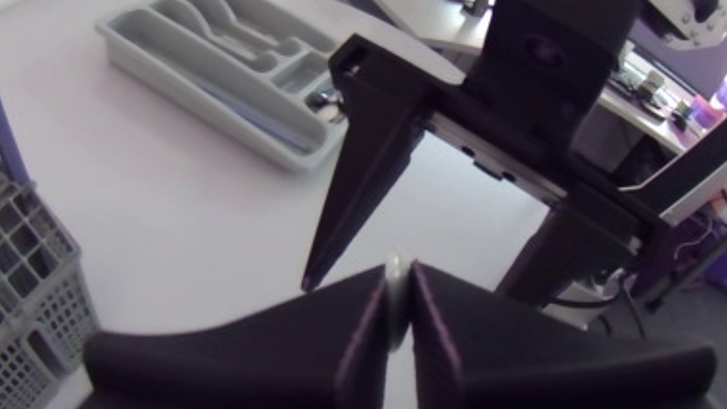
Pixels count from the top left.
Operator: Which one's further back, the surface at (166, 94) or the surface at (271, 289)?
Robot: surface at (166, 94)
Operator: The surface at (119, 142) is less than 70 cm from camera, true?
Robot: yes
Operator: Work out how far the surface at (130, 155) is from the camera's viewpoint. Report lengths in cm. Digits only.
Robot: 41.9
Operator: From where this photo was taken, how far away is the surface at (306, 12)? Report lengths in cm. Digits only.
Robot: 79.2
